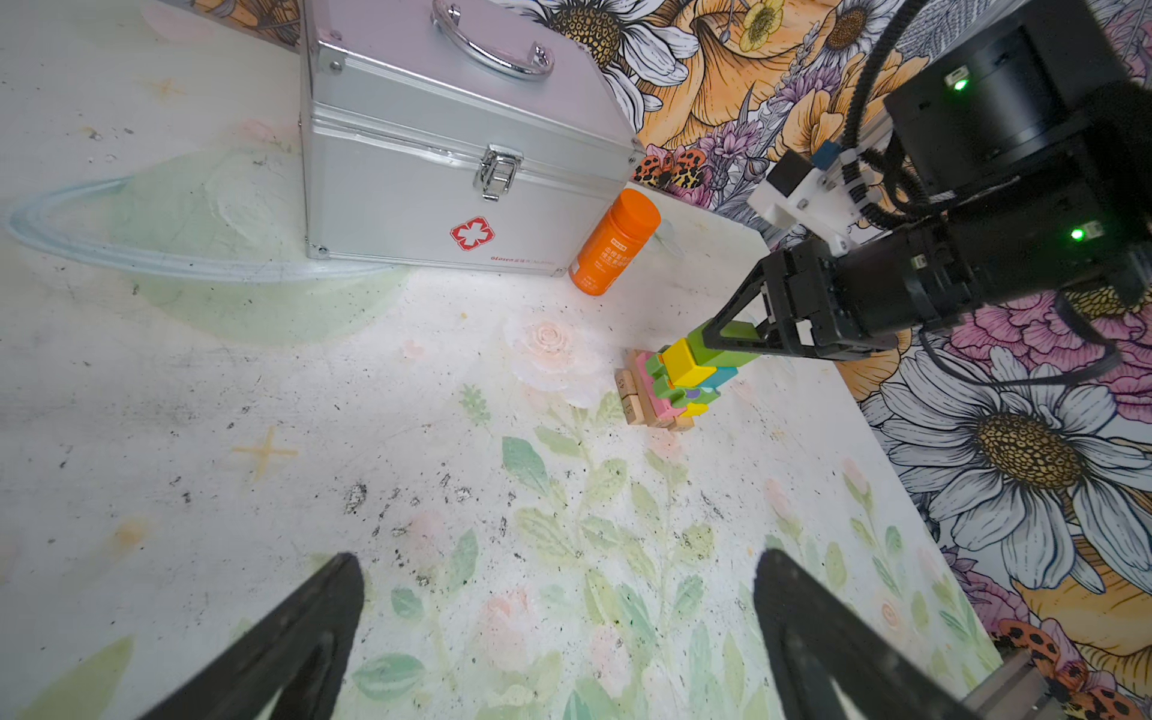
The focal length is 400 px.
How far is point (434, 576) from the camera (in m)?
0.259
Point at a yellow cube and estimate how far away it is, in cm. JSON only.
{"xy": [686, 373], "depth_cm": 35.5}
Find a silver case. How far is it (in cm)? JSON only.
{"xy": [405, 111], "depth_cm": 25.7}
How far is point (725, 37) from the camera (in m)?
0.565
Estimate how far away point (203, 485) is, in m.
0.228
